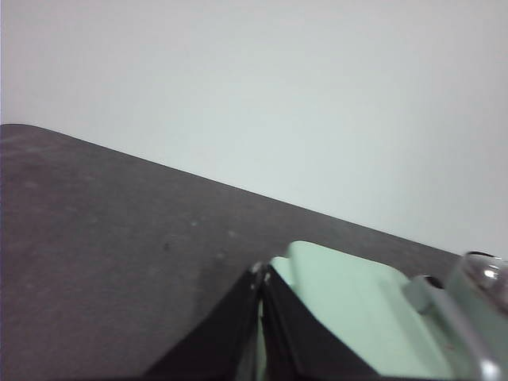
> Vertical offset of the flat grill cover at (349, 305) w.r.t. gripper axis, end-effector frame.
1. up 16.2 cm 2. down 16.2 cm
2
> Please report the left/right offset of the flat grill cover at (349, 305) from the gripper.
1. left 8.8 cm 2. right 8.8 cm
2
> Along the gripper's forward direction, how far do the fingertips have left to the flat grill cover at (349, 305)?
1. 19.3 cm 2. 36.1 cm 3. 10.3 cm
1
